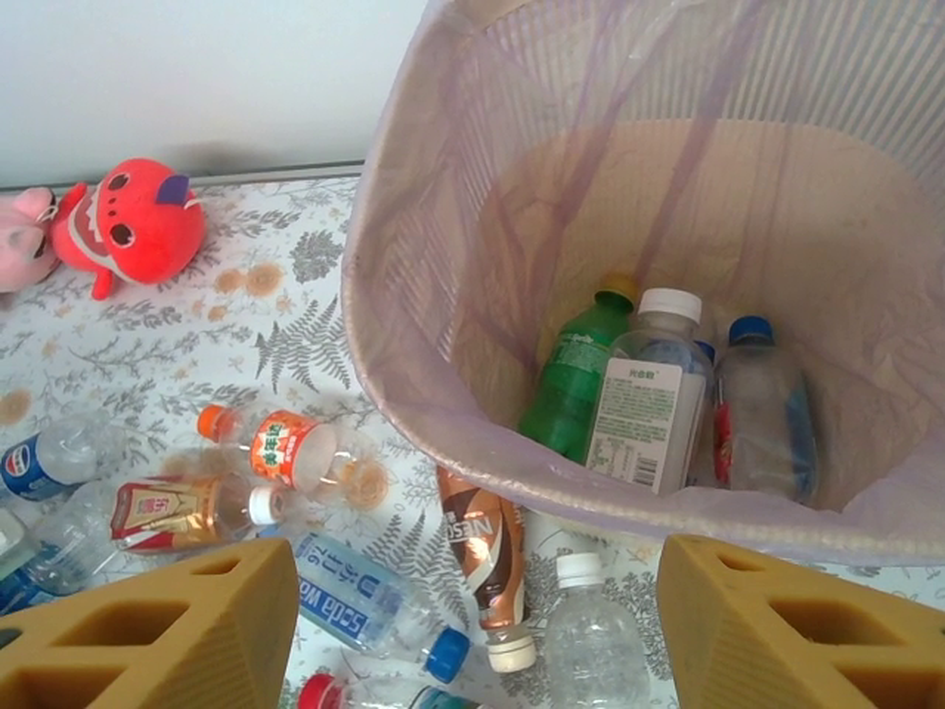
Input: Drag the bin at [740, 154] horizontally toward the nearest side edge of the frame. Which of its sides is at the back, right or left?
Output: left
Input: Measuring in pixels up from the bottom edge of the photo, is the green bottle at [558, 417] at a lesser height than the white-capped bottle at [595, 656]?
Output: no
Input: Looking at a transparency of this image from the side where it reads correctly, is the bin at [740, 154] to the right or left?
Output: right
